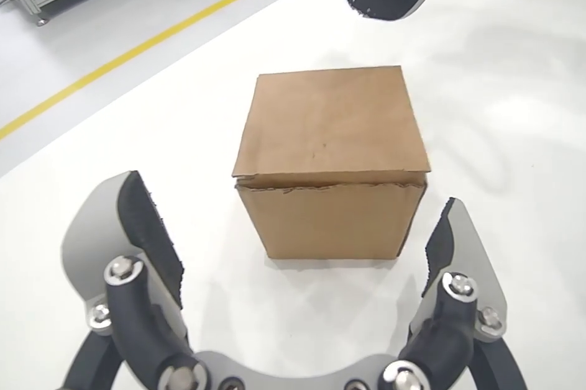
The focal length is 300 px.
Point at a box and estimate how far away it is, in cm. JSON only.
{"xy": [330, 171], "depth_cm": 12.1}
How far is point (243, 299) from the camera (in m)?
0.178
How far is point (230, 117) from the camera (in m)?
0.278
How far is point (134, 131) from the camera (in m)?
0.284
